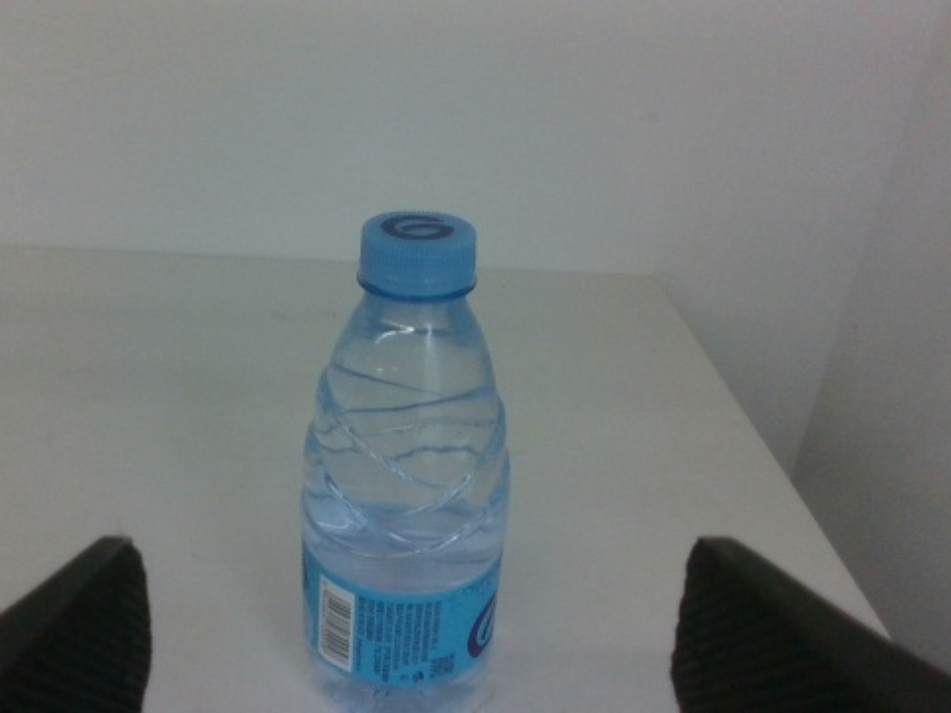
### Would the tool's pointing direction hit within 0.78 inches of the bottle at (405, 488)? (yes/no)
No

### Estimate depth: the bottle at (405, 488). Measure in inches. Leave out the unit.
9.6

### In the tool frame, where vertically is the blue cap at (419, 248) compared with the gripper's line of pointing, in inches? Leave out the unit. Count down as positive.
-0.7

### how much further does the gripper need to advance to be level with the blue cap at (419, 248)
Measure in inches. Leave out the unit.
4.9

